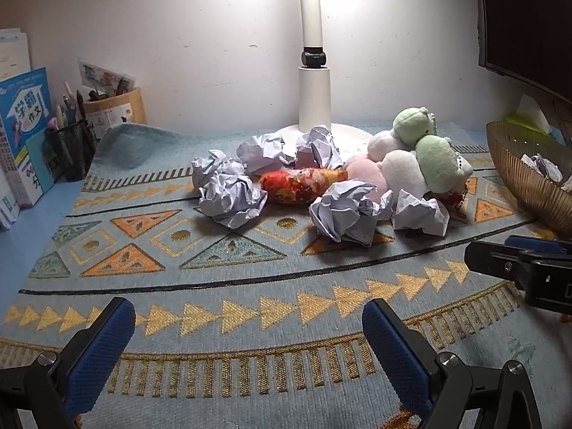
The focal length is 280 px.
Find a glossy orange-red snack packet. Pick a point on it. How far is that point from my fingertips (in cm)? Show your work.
Where the fingertips would meet: at (245, 292), depth ~ 13.1 cm
Glossy orange-red snack packet: at (288, 186), depth ~ 24.7 cm
Forward = object depth - fingertip depth = 24.7 - 13.1 = 11.6 cm
Right of the fingertips ~ 3.8 cm
Down from the fingertips ~ -6.5 cm
Distance = sqrt(forward**2 + right**2 + down**2) = sqrt(11.6**2 + 3.8**2 + (-6.5)**2) = 13.8 cm
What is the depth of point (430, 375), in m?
0.056
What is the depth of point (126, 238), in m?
0.259
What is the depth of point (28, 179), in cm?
33.8
